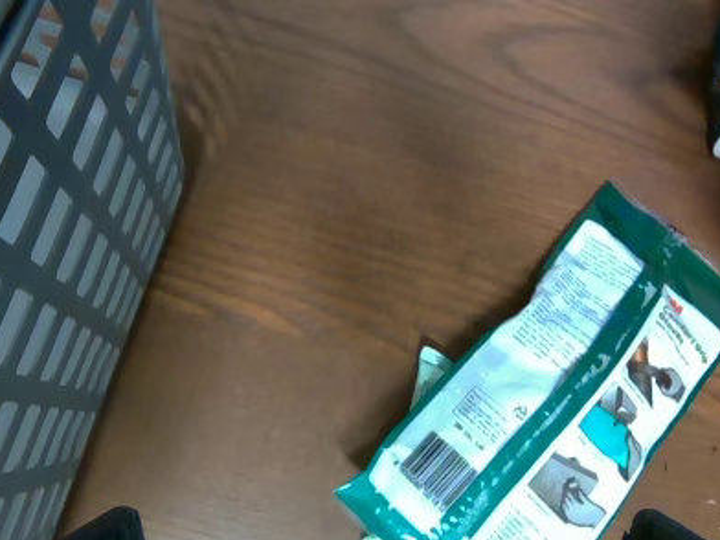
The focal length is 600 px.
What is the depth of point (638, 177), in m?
0.441
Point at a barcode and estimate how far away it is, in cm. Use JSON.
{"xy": [438, 469], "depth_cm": 34.4}
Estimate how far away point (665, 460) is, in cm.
40.2
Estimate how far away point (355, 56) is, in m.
0.436
